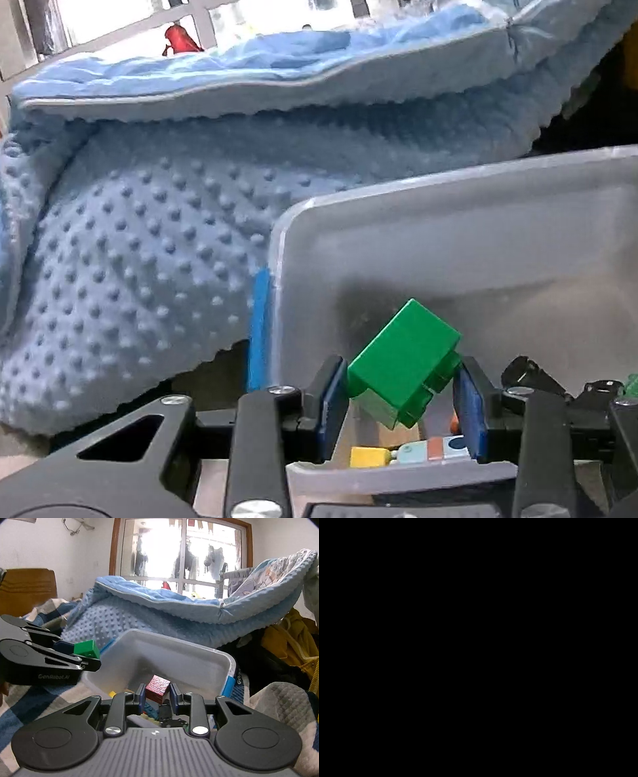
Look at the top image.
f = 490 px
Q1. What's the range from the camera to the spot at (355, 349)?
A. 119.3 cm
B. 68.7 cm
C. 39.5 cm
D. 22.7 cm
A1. C

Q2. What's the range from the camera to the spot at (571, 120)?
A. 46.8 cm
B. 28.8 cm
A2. A

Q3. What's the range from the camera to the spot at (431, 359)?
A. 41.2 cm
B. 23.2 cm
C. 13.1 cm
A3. C

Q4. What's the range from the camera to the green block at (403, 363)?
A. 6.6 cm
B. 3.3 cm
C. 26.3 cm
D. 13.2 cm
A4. D

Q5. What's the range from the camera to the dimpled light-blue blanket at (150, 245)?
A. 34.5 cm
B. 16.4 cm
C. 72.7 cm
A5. A

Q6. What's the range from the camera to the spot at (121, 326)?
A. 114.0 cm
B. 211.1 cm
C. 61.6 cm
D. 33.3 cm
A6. D

